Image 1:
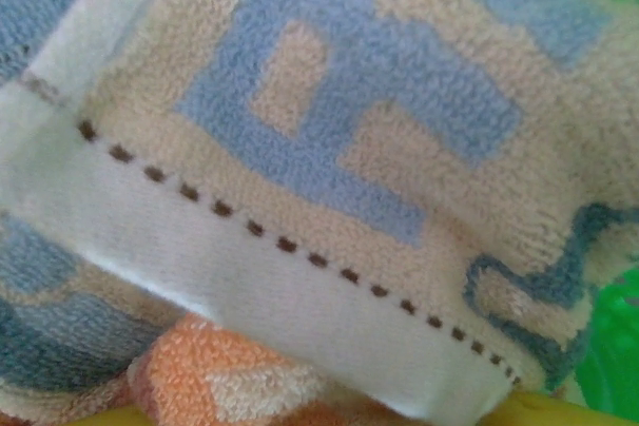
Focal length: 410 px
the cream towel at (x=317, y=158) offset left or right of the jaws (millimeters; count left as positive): +4
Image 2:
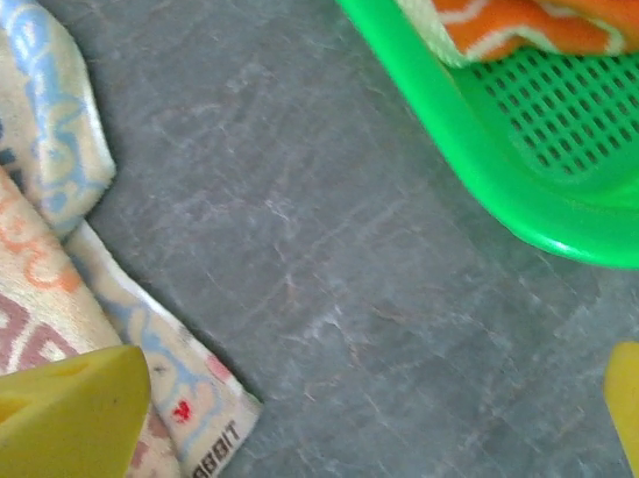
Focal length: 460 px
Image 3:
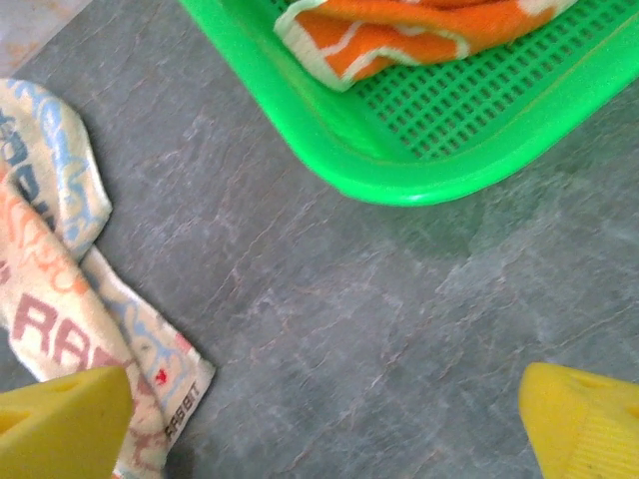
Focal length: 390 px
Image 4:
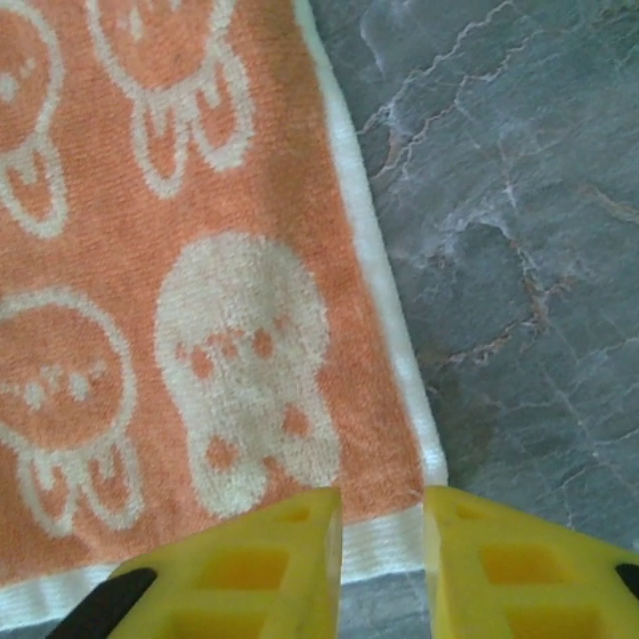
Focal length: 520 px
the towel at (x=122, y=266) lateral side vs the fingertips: left
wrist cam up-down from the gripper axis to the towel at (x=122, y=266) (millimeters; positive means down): -26
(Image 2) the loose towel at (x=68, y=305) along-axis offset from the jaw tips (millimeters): 124
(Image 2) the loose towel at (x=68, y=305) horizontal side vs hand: left
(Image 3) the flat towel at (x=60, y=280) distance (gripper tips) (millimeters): 289
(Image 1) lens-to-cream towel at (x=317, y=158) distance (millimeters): 57
